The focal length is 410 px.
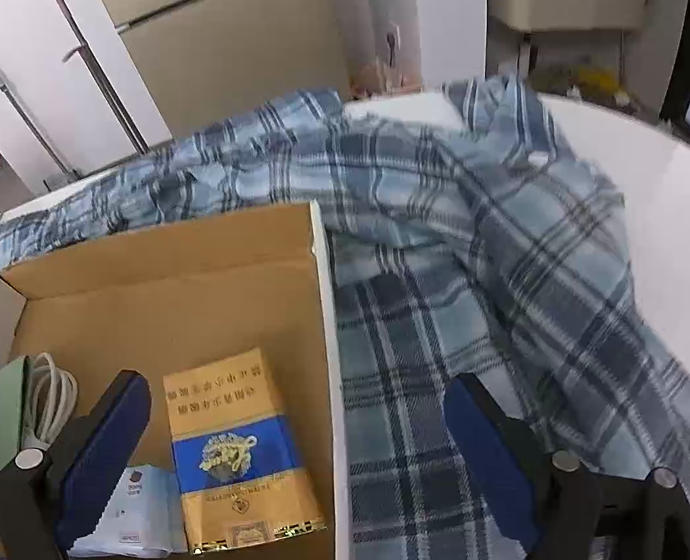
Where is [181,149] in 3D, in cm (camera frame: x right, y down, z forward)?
(-13.5, -11.0, 30.5)

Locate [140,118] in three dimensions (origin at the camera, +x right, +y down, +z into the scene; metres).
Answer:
(-0.743, -0.599, 1.266)

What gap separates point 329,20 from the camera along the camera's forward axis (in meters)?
0.858

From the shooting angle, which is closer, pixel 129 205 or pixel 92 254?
pixel 92 254

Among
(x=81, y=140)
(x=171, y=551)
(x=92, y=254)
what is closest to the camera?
(x=171, y=551)

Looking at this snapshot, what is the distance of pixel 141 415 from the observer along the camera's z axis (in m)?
0.093

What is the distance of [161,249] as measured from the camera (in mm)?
213

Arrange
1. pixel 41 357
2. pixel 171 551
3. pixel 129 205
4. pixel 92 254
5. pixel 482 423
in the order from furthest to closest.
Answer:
pixel 129 205 > pixel 92 254 > pixel 41 357 > pixel 171 551 > pixel 482 423

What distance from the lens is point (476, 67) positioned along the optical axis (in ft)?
3.806

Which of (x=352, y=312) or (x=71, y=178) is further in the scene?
(x=71, y=178)

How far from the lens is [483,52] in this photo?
1111 mm

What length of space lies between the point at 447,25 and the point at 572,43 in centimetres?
105.1

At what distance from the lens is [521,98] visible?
0.860 ft

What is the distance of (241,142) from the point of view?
300 mm

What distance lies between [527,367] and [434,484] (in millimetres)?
66

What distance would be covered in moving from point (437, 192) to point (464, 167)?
21 mm

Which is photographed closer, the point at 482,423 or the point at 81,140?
the point at 482,423

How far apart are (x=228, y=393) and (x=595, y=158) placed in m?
0.292

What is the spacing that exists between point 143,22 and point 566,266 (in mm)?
1000

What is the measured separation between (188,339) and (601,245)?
21.9 cm

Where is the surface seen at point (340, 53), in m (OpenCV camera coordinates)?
(0.003, -0.592, 0.942)

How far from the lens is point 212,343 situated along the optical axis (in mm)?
206

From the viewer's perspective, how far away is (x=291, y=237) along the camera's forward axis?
0.218 metres
